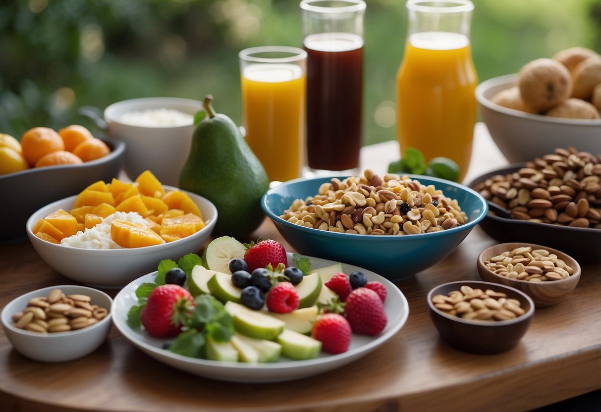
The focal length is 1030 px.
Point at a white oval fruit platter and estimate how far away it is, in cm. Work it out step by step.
Position in the image: (271, 368)
Edge pixels: (134, 344), (401, 327)
Span in the image = sqrt((401 - 134)^2 + (344 - 327)^2) = 268 px
Actual span ≈ 21.4 cm
Distance from the camera = focal length * actual span / span in the image = 1030 * 21.4 / 268 = 82.2 cm
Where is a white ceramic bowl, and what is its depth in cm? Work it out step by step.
Position in the image: (118, 257)
Edge pixels: (42, 257), (208, 236)
Span in the image = sqrt((208 - 42)^2 + (257 - 236)^2) = 167 px
Actual span ≈ 15.3 cm
Distance from the camera = focal length * actual span / span in the image = 1030 * 15.3 / 167 = 94.4 cm
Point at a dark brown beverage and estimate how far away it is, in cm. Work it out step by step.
Position in the image: (333, 100)
Edge pixels: (333, 170), (335, 33)
Span in the image = sqrt((335 - 333)^2 + (170 - 33)^2) = 137 px
Actual span ≈ 15.6 cm
Distance from the camera = focal length * actual span / span in the image = 1030 * 15.6 / 137 = 117.3 cm
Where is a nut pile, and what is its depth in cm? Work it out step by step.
Position in the image: (377, 206)
Edge pixels: (285, 210), (464, 212)
Span in the image = sqrt((464 - 285)^2 + (212 - 210)^2) = 179 px
Actual span ≈ 16.9 cm
Distance from the camera = focal length * actual span / span in the image = 1030 * 16.9 / 179 = 97.2 cm
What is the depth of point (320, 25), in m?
1.168
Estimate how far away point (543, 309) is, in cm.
94.1
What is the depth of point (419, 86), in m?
1.196
